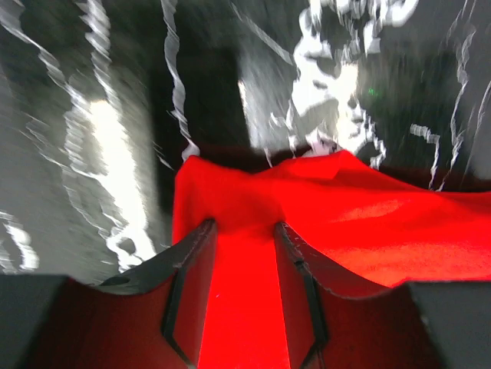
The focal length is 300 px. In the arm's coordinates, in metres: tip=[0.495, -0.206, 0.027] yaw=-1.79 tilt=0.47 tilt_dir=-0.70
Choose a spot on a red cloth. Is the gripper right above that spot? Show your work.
Red cloth: at (393, 231)
Spot straight below the gripper: (242, 226)
Error right in the picture ~ 0.082 m
Error up in the picture ~ -0.009 m
Picture right, in the arm's axes = (cos(yaw), sin(yaw)) = (cos(-1.79), sin(-1.79)) = (-0.217, -0.976)
Picture up, in the arm's axes = (-sin(yaw), cos(yaw)) = (0.976, -0.217)
Move = error right * picture right + error up * picture up = 0.082 * (-0.217, -0.976) + (-0.009) * (0.976, -0.217) = (-0.027, -0.078) m
Goal = tip + move = (0.495, -0.206) + (-0.027, -0.078) = (0.468, -0.284) m
Length of the move = sqrt((-0.027)**2 + (-0.078)**2) = 0.083 m
Lined up (within 0.02 m)? 0.083 >= 0.02, so no
